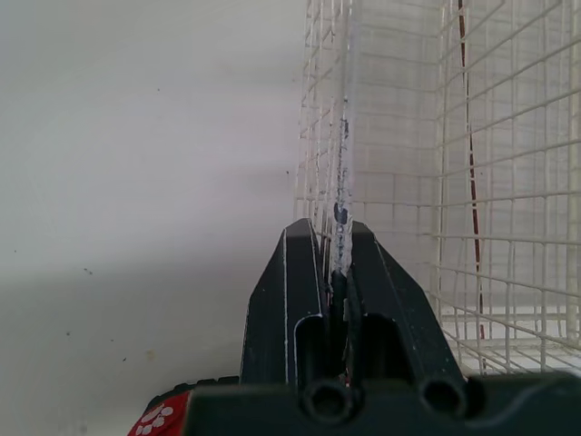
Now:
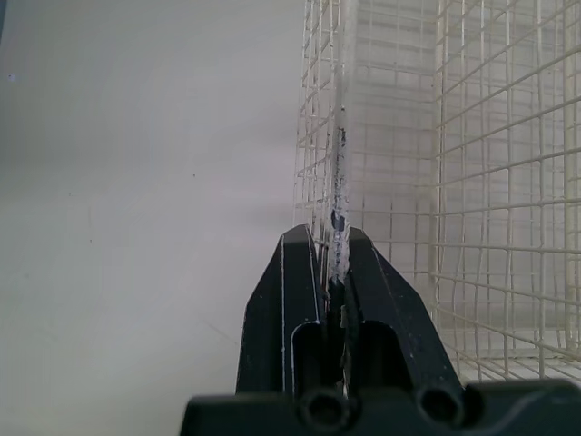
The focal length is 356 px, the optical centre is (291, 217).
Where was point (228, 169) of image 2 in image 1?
out of view
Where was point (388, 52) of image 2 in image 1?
out of view
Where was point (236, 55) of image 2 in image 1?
out of view
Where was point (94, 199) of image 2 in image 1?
out of view
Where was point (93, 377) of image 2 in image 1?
out of view
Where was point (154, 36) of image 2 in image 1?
out of view
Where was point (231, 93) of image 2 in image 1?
out of view
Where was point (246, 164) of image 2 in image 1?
out of view
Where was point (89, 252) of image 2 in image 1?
out of view
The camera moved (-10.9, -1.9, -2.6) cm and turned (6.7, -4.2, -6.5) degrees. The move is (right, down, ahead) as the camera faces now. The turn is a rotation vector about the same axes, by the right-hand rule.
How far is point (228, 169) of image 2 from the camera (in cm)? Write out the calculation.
Same point in image 1: out of view, so can't triangulate
Depth: about 18.5 cm
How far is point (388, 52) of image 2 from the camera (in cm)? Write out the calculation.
Same point in image 1: out of view, so can't triangulate
Depth: about 20.3 cm
